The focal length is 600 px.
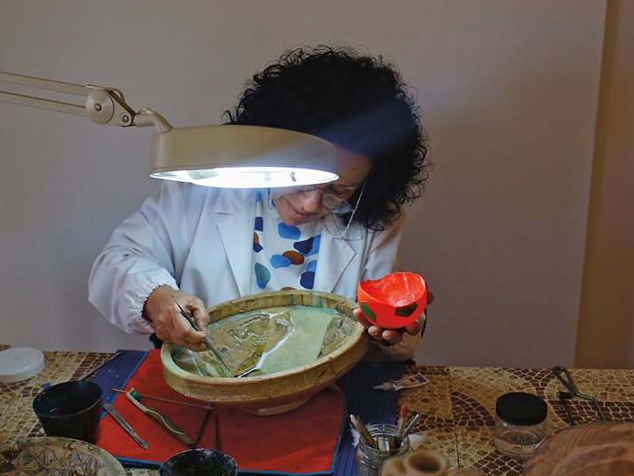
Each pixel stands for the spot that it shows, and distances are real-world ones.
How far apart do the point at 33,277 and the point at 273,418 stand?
185cm

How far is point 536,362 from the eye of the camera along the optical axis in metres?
2.72

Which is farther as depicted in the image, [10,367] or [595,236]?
[595,236]

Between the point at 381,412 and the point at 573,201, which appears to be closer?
the point at 381,412

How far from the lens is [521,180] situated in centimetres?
248

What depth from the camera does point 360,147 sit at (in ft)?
5.70

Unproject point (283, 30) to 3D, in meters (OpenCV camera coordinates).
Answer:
(-0.14, -0.84, 2.40)

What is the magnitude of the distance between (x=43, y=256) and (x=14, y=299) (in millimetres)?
291

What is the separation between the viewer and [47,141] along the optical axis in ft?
8.54

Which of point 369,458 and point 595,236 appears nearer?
point 369,458

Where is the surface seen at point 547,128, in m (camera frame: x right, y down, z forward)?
(0.93, -0.44, 2.42)

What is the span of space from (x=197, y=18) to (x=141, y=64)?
12.2 inches

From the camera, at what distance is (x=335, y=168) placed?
1.12 m

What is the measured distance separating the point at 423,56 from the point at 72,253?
1782 millimetres

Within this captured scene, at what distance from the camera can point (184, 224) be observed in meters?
2.06

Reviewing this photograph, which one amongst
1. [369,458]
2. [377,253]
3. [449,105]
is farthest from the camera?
[449,105]

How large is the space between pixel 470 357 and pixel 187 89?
1732 mm

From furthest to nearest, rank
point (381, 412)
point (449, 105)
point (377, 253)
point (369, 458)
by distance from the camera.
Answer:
point (449, 105) > point (377, 253) > point (381, 412) > point (369, 458)

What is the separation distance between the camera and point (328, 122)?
1679 mm

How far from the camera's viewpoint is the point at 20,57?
8.23ft

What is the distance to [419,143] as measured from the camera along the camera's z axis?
1.98m

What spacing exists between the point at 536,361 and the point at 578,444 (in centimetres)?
184

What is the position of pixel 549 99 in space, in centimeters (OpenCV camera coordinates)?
(92, -55, 238)
